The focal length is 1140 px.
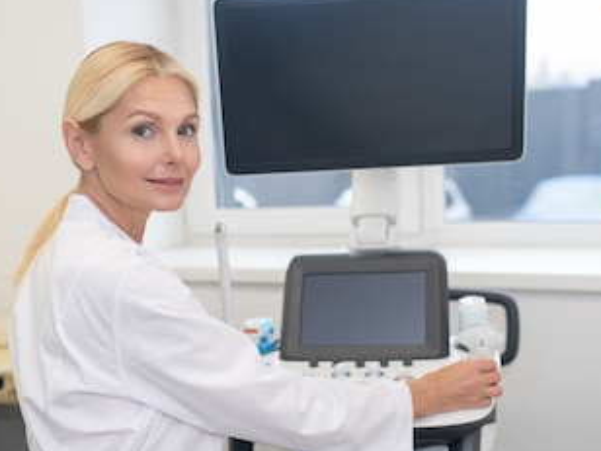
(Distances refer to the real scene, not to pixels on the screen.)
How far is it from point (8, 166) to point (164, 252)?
0.45 m

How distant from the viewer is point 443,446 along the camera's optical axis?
1767 millimetres

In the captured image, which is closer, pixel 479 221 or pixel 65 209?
pixel 65 209

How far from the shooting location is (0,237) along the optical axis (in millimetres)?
2881

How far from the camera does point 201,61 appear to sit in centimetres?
300

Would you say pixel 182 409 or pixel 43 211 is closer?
pixel 182 409

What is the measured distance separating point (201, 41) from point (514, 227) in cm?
94

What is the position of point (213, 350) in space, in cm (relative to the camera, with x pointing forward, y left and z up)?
(137, 11, -15)

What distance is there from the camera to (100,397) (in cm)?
135

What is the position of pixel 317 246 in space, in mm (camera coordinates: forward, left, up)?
(2930, -42, -56)

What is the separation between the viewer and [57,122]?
2.78 meters

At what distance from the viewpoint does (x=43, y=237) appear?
1508mm

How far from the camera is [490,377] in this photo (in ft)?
5.28

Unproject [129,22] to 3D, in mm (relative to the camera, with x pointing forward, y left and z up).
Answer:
(2847, 428, 507)

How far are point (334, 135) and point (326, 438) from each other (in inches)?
24.7

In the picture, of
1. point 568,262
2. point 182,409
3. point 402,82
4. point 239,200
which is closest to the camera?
point 182,409

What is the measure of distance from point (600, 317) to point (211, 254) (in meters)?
1.03

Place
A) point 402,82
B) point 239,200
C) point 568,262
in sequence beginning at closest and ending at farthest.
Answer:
point 402,82, point 568,262, point 239,200

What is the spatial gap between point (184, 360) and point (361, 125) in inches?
27.5

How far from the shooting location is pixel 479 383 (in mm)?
1595

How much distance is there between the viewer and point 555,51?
2664 millimetres

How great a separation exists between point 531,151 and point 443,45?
2.96 ft
